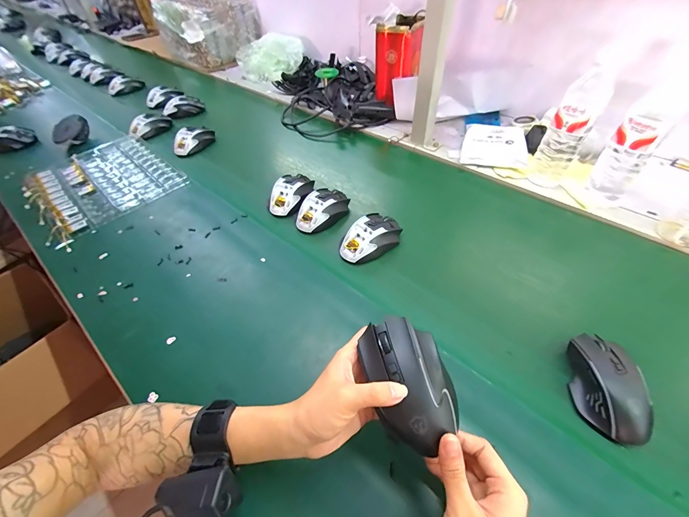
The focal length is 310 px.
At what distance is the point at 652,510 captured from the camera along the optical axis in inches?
11.53

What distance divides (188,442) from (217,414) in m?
0.038

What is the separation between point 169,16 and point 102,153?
67.6 centimetres

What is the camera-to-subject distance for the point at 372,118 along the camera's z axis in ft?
2.719

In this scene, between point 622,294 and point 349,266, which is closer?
point 349,266

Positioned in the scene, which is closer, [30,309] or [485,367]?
[485,367]

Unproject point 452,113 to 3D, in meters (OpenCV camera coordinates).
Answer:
(0.278, -0.370, 0.802)

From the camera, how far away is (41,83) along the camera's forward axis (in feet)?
3.646

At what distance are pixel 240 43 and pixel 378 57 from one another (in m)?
0.702

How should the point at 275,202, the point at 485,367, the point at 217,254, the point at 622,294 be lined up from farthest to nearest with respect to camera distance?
the point at 622,294
the point at 275,202
the point at 217,254
the point at 485,367

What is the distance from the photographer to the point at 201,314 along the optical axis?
45.8 centimetres

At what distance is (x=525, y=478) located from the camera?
0.311 m

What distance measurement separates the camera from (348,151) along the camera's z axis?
0.814 metres

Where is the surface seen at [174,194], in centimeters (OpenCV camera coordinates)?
(-35.6, -13.6, 65.9)

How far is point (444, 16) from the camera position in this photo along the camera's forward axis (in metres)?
0.552

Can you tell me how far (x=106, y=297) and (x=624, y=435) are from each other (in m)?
0.691

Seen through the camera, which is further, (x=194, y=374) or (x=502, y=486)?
(x=194, y=374)

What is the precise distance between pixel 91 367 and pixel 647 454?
3.914 feet

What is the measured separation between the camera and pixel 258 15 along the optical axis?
1175 mm

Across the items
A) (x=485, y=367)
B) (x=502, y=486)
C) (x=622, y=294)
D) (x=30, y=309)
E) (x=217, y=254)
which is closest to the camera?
(x=502, y=486)

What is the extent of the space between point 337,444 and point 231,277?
0.312 m

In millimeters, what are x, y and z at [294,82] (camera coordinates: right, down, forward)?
(-155, -551, 982)

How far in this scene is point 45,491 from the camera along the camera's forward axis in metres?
0.247
